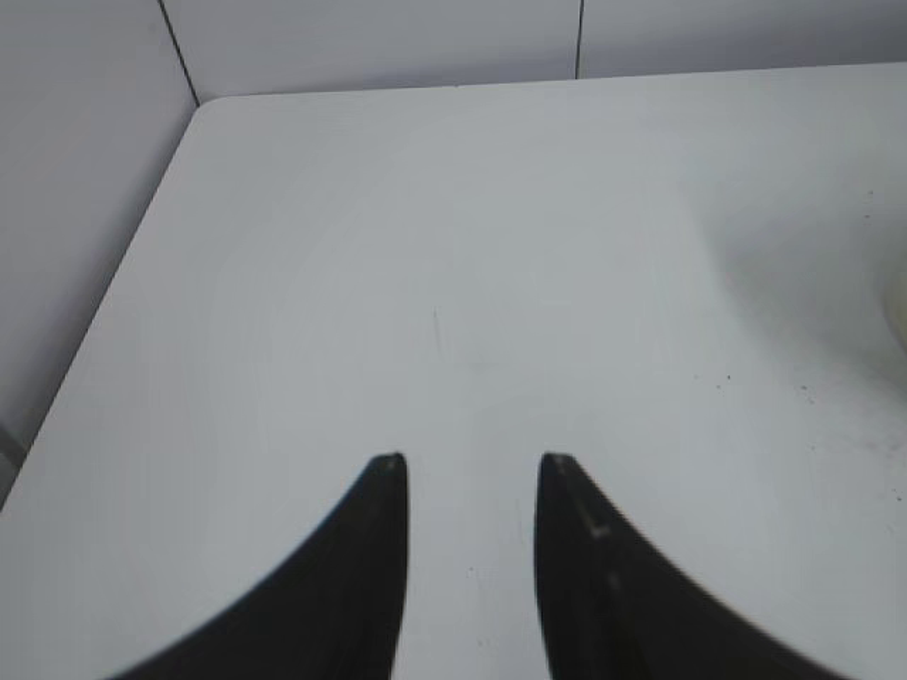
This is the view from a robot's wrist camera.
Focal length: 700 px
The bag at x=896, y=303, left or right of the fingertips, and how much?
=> 283 mm to the right, approximately.
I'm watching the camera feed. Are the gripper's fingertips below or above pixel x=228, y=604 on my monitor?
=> The gripper's fingertips appear above pixel x=228, y=604 in the picture.
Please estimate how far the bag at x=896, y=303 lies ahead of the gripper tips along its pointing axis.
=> About 330 mm along the axis.
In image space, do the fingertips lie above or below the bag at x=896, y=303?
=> In the 2D image, the fingertips are below the bag at x=896, y=303.
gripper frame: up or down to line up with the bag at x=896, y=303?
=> It's down.
